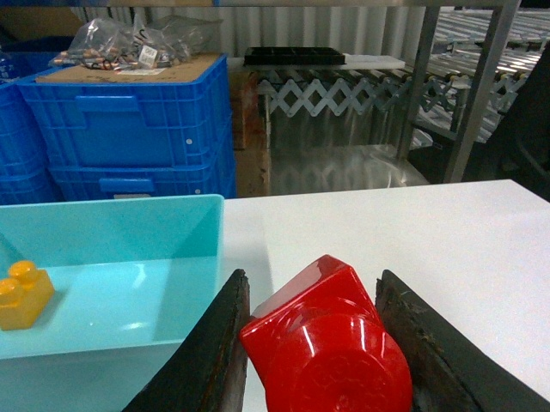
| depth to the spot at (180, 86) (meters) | 0.596 |
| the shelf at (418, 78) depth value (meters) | 1.298 |
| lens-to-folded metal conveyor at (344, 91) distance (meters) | 1.555 |
